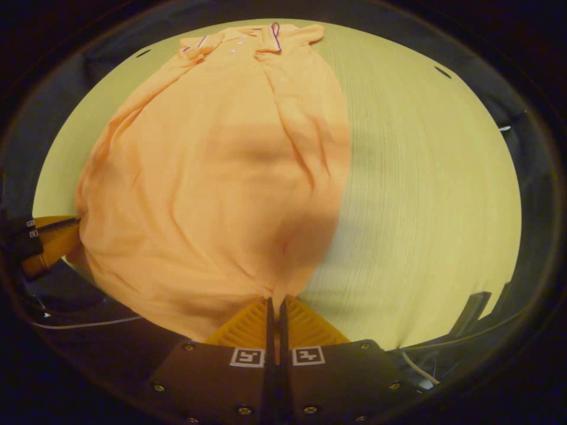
distance from the surface at column 240, row 296 to the surface at column 393, row 186 is roughly 6.4 inches
The straight-line distance between the surface at column 290, row 285 and the surface at column 378, row 243 is 3.1 inches.
The estimated depth of the surface at column 290, row 285 from the camera is 5.1 inches.
Taking depth into account, the surface at column 401, row 133 and the surface at column 179, row 291 are 10.5 inches apart.
The nearer to the camera, of the surface at column 401, row 133 and the surface at column 179, row 291, is the surface at column 179, row 291.
The distance between the lens and the surface at column 393, row 186 is 5.6 inches.
The z-distance from the camera to the surface at column 252, row 144 is 5.6 inches.
